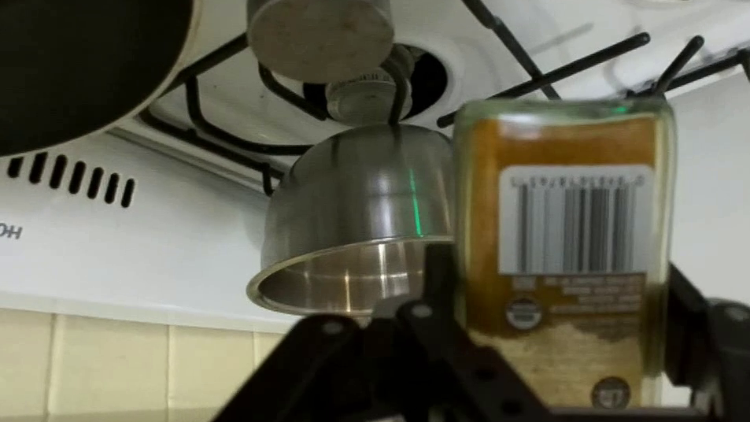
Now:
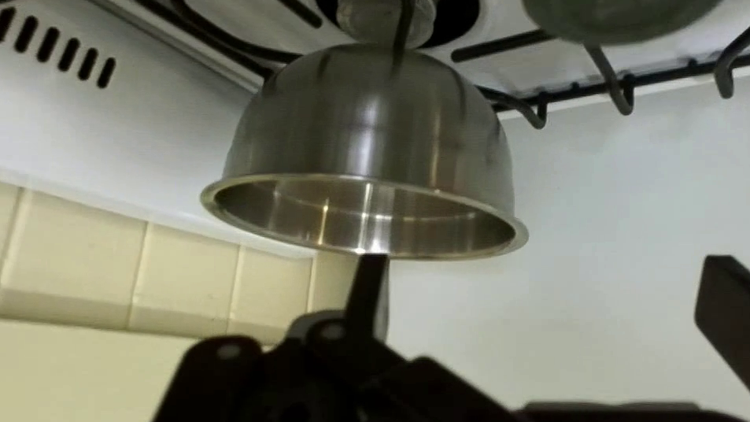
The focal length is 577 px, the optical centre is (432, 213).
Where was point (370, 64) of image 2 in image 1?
[374, 143]
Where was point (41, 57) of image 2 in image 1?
[72, 190]
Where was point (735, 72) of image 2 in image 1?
[667, 94]
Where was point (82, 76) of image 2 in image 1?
[108, 200]
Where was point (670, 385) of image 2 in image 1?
hidden
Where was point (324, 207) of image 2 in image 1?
[345, 277]
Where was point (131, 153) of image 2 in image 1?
[155, 262]
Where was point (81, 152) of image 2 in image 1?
[113, 269]
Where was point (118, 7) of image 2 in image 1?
[131, 133]
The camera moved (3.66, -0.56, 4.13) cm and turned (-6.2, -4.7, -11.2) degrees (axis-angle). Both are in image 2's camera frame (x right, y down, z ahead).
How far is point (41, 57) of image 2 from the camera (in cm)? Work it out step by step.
Same point in image 1: (72, 190)
Lens distortion: small
Corrected for the turn = (72, 190) rotated by (6.2, 4.7, 11.2) degrees = (146, 66)
Shift in x = 146 − 41 = 105 px
Pixels from centre = 146 − 432 = -286 px
Depth = (focal length × move right − pixels from centre × move ahead) / shift = (577 × 3.66 − (-286) × 4.13) / 105 = (2111.82 − (-1181.18)) / 105 = 3293 / 105 = 31.4 cm
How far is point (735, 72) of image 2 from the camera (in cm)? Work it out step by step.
Same point in image 1: (667, 94)
Lens distortion: small
Corrected for the turn = (667, 94) rotated by (6.2, 4.7, 11.2) degrees = (757, 78)
Shift in x = 757 − 735 = 22 px
Pixels from centre = 757 − 432 = 325 px
Depth = (focal length × move right − pixels from centre × move ahead) / shift = (577 × 3.66 − 325 × 4.13) / 22 = (2111.82 − 1342.25) / 22 = 769.57 / 22 = 35.0 cm
